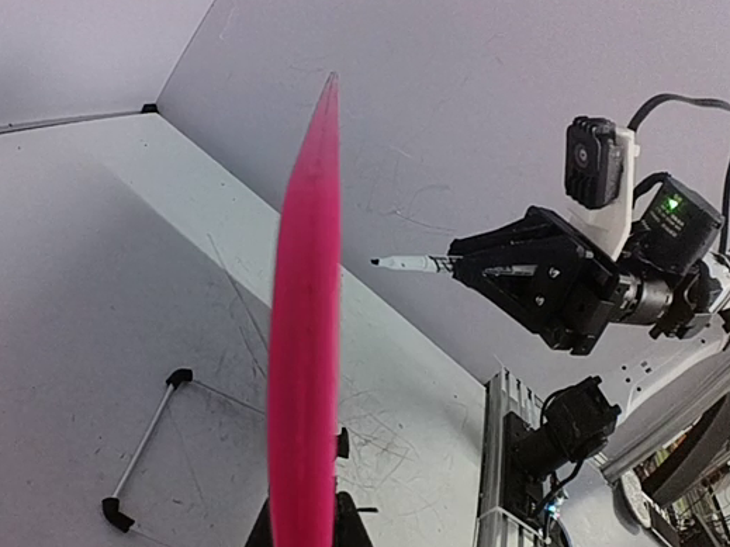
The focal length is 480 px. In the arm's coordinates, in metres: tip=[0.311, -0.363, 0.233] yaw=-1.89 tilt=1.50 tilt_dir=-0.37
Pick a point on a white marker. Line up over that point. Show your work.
White marker: at (425, 266)
Where the gripper would land: below the picture
Gap right in the picture ≈ 0.085 m
Gap up in the picture ≈ 0.189 m
Picture right, in the arm's axes = (cos(yaw), sin(yaw)) = (cos(-1.89), sin(-1.89)) = (-0.314, -0.949)
Picture up, in the arm's axes = (-sin(yaw), cos(yaw)) = (0.949, -0.314)
Move = gap right * picture right + gap up * picture up = 0.085 * (-0.314, -0.949) + 0.189 * (0.949, -0.314) = (0.153, -0.140) m
Target = tip + move = (0.311, -0.363) + (0.153, -0.140) = (0.464, -0.503) m
Length of the move = sqrt(0.153^2 + (-0.140)^2) = 0.207 m
Lined up before the move (within 0.02 m)? 0.207 >= 0.02, so no
